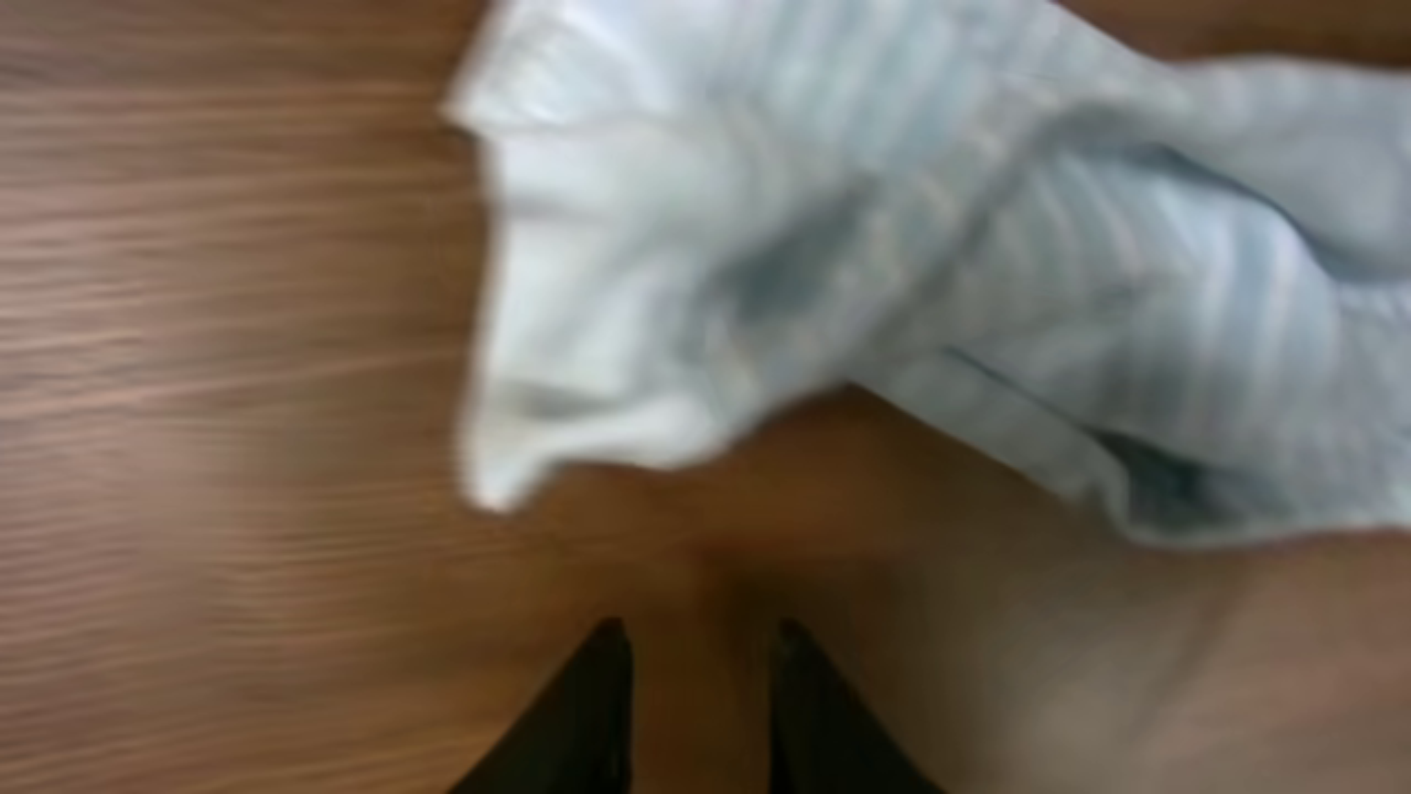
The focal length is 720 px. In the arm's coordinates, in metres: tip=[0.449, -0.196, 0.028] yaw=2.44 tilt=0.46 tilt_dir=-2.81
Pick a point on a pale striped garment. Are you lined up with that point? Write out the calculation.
Pale striped garment: pixel (938, 206)
Where the gripper would land: (649, 567)
Error right in the image ≈ 0.050 m
Error up in the image ≈ 0.067 m
Image right, in the arm's axes = (cos(yaw), sin(yaw)) = (cos(2.44), sin(2.44)) = (-0.764, 0.645)
Image up, in the arm's axes = (-sin(yaw), cos(yaw)) = (-0.645, -0.764)
Move = error right × image right + error up × image up = 0.050 × (-0.764, 0.645) + 0.067 × (-0.645, -0.764) = (-0.081, -0.019) m
Goal = tip + move = (0.449, -0.196) + (-0.081, -0.019) = (0.368, -0.215) m
Distance to move = √((-0.081)² + (-0.019)²) = 0.083 m
Lined up (within 0.02 m)? 0.083 ≥ 0.02, so no
